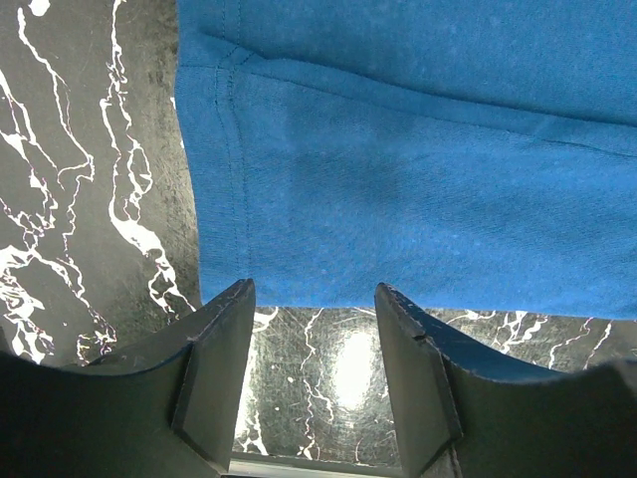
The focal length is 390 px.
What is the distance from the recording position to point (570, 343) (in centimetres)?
22.8

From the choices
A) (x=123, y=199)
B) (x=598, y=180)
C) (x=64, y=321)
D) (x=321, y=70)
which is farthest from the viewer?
(x=64, y=321)

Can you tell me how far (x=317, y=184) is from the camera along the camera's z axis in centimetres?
18.1

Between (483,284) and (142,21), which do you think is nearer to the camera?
(142,21)

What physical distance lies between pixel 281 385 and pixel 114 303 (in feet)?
0.378

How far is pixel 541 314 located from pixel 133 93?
24.2cm

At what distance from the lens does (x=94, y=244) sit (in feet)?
0.689

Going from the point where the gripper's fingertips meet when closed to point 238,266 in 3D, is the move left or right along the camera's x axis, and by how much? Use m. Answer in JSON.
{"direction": "left", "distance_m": 0.039}

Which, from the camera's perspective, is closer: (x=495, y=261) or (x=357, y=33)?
(x=357, y=33)

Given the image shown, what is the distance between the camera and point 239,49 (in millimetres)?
156

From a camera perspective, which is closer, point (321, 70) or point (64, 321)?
point (321, 70)

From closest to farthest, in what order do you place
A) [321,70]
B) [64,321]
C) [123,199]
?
1. [321,70]
2. [123,199]
3. [64,321]

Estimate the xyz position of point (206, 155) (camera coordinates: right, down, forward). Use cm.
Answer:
(-5.1, -3.9, 17.3)

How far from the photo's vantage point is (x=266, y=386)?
0.255 metres

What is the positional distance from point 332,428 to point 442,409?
22.4cm

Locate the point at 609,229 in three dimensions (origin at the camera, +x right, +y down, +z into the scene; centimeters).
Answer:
(14.3, -0.6, 18.9)

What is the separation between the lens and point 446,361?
0.246ft

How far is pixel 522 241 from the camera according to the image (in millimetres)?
194

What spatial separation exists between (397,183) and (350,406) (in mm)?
160

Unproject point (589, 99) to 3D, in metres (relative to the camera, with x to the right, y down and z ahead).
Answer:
(0.112, -0.060, 0.160)

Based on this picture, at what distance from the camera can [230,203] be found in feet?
0.609

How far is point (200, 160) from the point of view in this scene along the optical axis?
0.174m

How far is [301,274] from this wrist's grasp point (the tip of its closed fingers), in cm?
5.3

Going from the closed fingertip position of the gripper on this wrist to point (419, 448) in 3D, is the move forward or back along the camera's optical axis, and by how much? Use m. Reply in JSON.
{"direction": "back", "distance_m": 0.061}

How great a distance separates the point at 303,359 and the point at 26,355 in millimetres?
182

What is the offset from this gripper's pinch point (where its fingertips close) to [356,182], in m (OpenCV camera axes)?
(0.019, -0.047, 0.032)

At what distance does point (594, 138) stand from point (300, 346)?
184mm
